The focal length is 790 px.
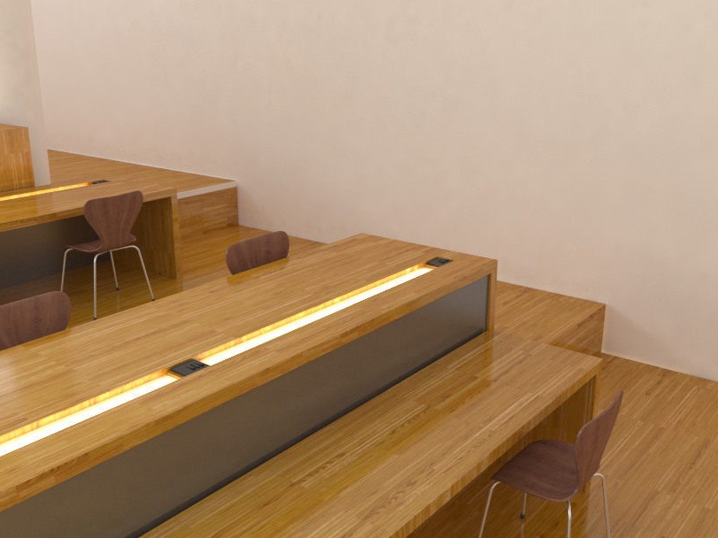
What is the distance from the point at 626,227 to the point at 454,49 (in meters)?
1.54

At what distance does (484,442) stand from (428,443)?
0.18 m

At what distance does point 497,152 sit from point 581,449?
107 inches

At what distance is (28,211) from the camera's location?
14.4 ft

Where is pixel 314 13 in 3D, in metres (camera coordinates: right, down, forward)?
(-0.32, -1.82, 5.56)

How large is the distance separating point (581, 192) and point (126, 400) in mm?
3241

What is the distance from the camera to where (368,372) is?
285 centimetres

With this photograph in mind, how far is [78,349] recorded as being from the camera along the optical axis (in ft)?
8.22

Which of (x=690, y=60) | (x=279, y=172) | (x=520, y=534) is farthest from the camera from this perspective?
(x=279, y=172)

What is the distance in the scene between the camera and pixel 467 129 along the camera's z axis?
5027 mm

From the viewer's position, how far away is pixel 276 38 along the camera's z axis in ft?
19.1

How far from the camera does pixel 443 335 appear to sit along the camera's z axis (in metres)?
3.24

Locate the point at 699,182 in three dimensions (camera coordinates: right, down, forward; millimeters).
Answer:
(1826, -463, 4237)

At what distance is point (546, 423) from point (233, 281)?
1.47 meters

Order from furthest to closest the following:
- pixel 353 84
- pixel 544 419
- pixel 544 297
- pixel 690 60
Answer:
pixel 353 84
pixel 544 297
pixel 690 60
pixel 544 419

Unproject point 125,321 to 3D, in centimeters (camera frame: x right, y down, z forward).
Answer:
(-82, 19, 275)

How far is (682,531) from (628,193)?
79.4 inches

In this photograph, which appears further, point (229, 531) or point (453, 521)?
point (453, 521)

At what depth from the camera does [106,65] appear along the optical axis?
7.18 meters

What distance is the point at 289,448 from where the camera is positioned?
254cm

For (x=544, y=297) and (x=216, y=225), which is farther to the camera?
(x=216, y=225)

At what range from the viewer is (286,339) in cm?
260
